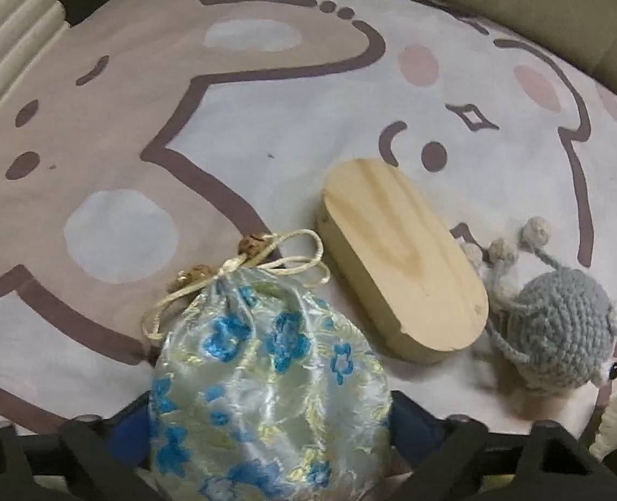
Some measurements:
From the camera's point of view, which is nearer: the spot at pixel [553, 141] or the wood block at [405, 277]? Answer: That would be the wood block at [405, 277].
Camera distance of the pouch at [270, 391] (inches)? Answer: I'd estimate 4.3 in.
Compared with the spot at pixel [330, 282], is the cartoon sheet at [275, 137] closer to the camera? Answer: Nope
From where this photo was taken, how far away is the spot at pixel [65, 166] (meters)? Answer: 0.193 m, roughly.
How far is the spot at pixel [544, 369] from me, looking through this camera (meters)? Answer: About 0.137 m.
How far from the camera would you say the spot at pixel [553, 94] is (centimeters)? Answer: 26.9 cm, roughly.
